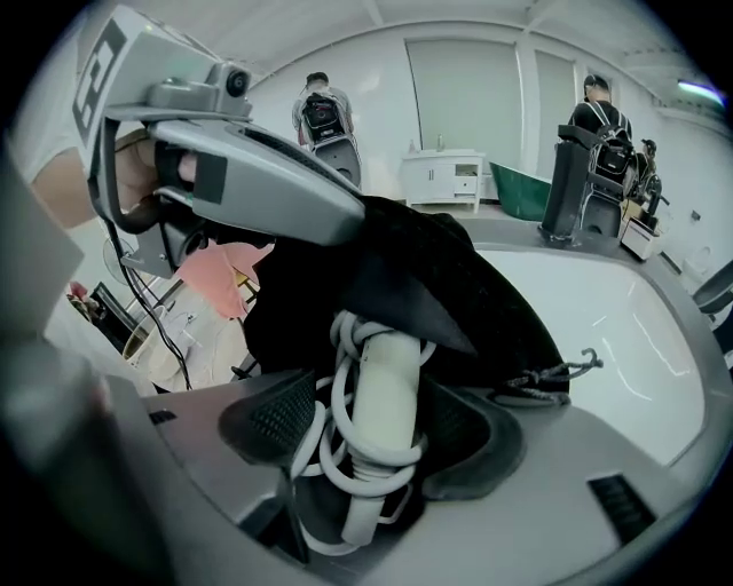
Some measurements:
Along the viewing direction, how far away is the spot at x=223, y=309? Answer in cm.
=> 90 cm
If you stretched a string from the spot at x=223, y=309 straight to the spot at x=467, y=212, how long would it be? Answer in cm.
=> 278 cm
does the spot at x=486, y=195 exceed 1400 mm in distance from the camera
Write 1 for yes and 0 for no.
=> 1
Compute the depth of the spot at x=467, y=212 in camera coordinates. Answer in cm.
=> 206 cm
